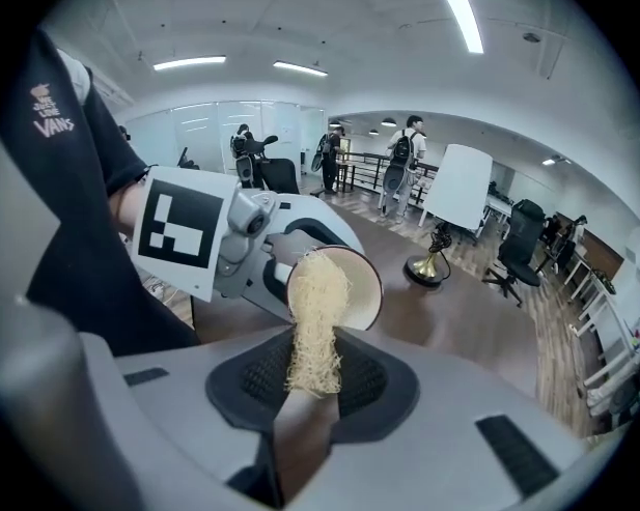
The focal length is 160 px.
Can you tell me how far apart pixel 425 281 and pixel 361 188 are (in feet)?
14.074

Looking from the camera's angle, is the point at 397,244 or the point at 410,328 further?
the point at 397,244

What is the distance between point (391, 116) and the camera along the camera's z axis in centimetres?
304.0

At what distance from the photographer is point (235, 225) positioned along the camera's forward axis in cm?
10.6

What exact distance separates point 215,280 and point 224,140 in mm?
4402

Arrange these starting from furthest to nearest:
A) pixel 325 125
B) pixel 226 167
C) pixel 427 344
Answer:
pixel 325 125, pixel 226 167, pixel 427 344

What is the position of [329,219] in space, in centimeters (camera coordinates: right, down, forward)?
(0.9, -3.6, 15.2)

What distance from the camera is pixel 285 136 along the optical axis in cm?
362.9

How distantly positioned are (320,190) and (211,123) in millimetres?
3440

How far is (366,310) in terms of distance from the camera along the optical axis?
122 mm

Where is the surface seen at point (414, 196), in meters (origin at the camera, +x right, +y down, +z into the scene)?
(2.144, -1.330, 3.089)

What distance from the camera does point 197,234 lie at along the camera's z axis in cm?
9.1

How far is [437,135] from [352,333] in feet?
15.695

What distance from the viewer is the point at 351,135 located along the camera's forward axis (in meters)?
4.166

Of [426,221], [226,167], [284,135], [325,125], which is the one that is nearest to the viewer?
[426,221]

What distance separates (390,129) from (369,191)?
1.911m

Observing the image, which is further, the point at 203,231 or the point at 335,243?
the point at 335,243

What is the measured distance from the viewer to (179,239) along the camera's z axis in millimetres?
86

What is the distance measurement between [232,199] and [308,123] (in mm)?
5460

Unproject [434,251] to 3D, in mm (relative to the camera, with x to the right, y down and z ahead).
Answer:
(336, -10, 400)

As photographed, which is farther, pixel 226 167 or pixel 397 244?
pixel 226 167

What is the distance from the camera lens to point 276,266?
0.491 ft

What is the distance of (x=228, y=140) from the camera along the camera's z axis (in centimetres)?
286.8
